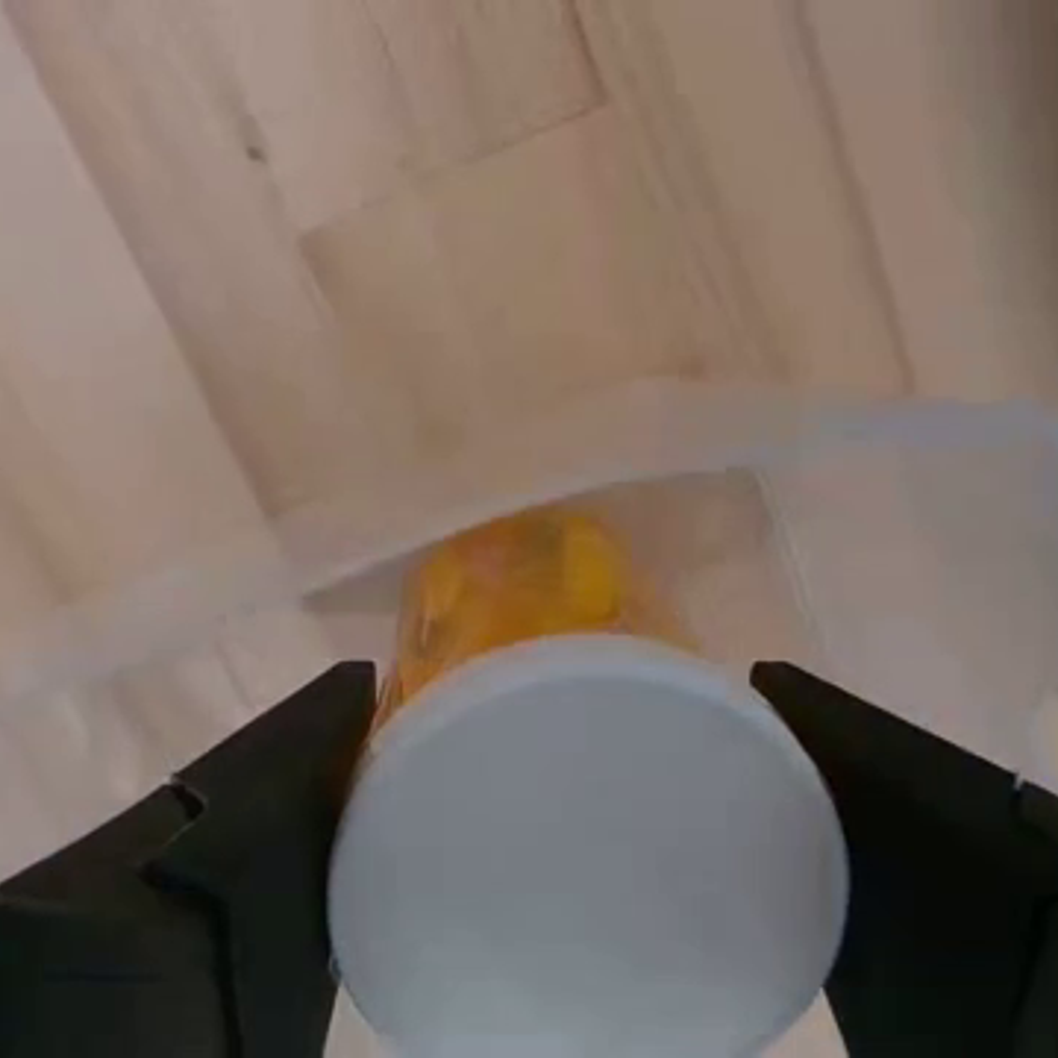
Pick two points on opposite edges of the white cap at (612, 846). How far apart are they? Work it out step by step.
True span ≈ 4.3 cm
Opposite edges: (336, 846), (841, 846)
Apparent span = 841 - 336 = 505 px
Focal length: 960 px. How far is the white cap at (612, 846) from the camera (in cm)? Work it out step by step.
Distance = focal length · true span / apparent span = 960 · 4.3 / 505 = 8.2 cm
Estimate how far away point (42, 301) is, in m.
0.141
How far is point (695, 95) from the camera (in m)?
0.134
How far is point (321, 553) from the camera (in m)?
0.153
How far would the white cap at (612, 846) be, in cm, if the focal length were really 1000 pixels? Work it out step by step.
Distance = focal length · true span / apparent span = 1000 · 4.3 / 505 = 8.5 cm
